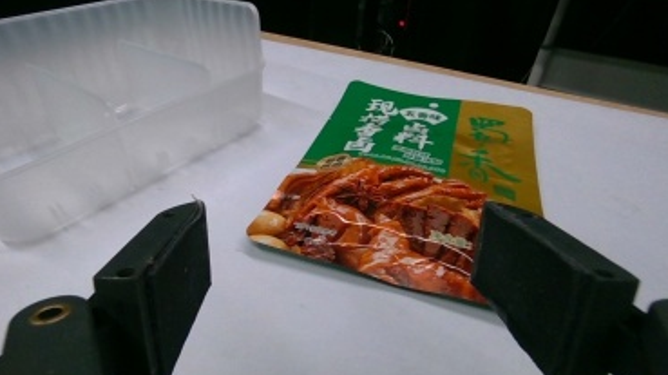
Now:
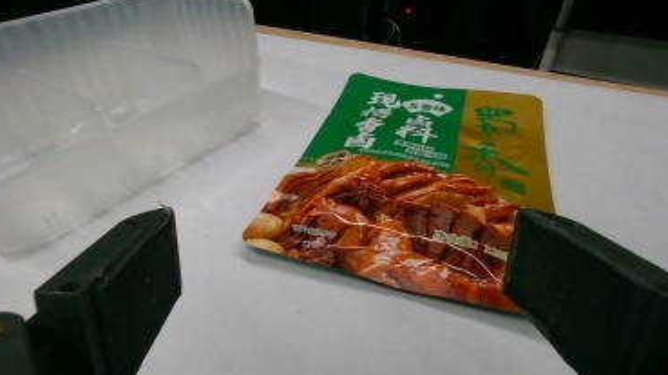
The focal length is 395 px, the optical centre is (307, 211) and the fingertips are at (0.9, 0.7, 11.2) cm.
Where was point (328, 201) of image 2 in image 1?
[329, 201]
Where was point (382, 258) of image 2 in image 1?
[381, 256]
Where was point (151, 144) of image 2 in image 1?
[156, 141]
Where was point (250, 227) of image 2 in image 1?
[254, 223]
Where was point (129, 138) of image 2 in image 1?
[136, 135]
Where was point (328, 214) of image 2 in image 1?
[329, 214]
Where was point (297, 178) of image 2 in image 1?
[299, 178]
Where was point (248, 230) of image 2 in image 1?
[252, 227]
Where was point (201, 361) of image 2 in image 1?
[208, 349]
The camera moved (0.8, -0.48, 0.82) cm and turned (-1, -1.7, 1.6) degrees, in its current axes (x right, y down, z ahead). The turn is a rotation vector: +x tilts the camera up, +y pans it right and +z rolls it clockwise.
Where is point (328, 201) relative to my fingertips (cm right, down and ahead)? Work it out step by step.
Same point in image 1: (329, 201)
Lens distortion: small
With the camera's turn undone = (329, 201) rotated by (1, 1.7, -1.6) degrees = (340, 193)
Parallax in x = 340 - 328 = 12 px
Pixels from centre = 340 - 307 = 33 px
Depth = (focal length · move right - pixels from centre · move ahead) / parallax = (395 · 0.8 - 33 · 0.82) / 12 = (316 - 27.06) / 12 = 288.94 / 12 = 24.1 cm
Right of the camera = (x - centre x) · depth / focal length = (328 - 307) · 24.1 / 395 = 1.3 cm
Down from the camera = (y - centre y) · depth / focal length = (201 - 211) · 24.1 / 395 = -0.6 cm
From the fingertips = (right, down, depth) - fingertips = (1.3, -0.6, 24.1) - (0.9, 0.7, 11.2) = (0.4, -1.3, 12.9) cm
Would closing now pinch that exact spot? no
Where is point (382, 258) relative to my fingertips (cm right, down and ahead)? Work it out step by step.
Same point in image 1: (381, 256)
Lens distortion: small
With the camera's turn undone = (381, 256) rotated by (1, 1.7, -1.6) degrees = (394, 247)
Parallax in x = 394 - 382 = 12 px
Pixels from centre = 394 - 307 = 87 px
Depth = (focal length · move right - pixels from centre · move ahead) / parallax = (395 · 0.8 - 87 · 0.82) / 12 = (316 - 71.34) / 12 = 244.66 / 12 = 20.4 cm
Right of the camera = (x - centre x) · depth / focal length = (382 - 307) · 20.4 / 395 = 3.9 cm
Down from the camera = (y - centre y) · depth / focal length = (258 - 211) · 20.4 / 395 = 2.4 cm
From the fingertips = (right, down, depth) - fingertips = (3.9, 2.4, 20.4) - (0.9, 0.7, 11.2) = (3.0, 1.7, 9.2) cm
Would closing now pinch that exact spot? no
